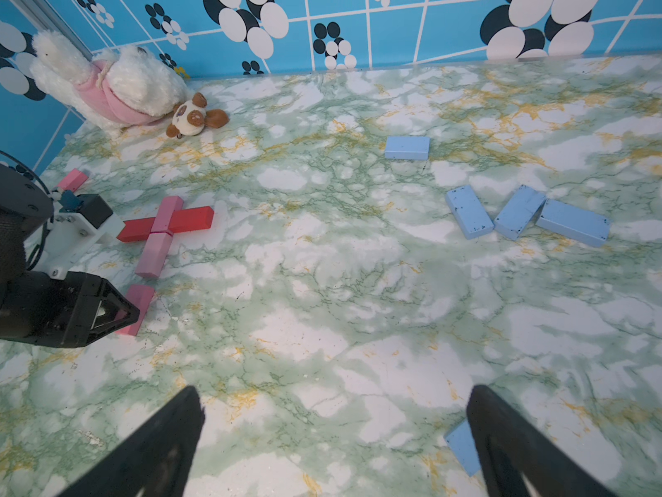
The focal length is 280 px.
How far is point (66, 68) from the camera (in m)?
0.444
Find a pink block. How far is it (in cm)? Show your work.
Position in the image: (156, 249)
Opposite edges: (145, 278), (162, 233)
Span in the image = sqrt((162 - 145)**2 + (278 - 233)**2) = 48 px
True span ~ 6.5 cm
Distance from the camera = focal length * true span / span in the image = 280 * 6.5 / 48 = 37.9 cm
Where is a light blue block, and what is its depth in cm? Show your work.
Position in the image: (567, 220)
Opposite edges: (569, 237), (580, 208)
Span in the image = sqrt((580 - 569)**2 + (237 - 208)**2) = 31 px
True span ~ 3.3 cm
Distance from the camera = focal length * true span / span in the image = 280 * 3.3 / 31 = 29.8 cm
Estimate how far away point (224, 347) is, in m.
0.322
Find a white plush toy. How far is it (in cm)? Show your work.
Position in the image: (126, 90)
Opposite edges: (80, 112), (125, 46)
Span in the image = sqrt((125 - 80)**2 + (112 - 46)**2) = 80 px
True span ~ 14.3 cm
Distance from the camera = focal length * true span / span in the image = 280 * 14.3 / 80 = 50.0 cm
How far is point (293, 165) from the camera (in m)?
0.437
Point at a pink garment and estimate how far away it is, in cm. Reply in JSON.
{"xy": [101, 99], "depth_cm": 48.2}
